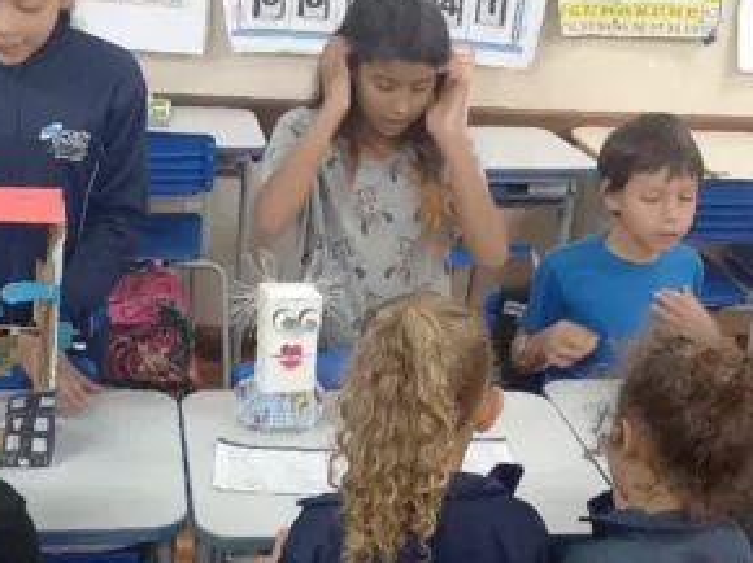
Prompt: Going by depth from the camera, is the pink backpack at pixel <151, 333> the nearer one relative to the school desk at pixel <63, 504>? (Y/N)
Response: N

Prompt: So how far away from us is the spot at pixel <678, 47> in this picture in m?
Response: Roughly 3.74 m.

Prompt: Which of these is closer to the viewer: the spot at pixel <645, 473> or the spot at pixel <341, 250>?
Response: The spot at pixel <645, 473> is closer to the camera.

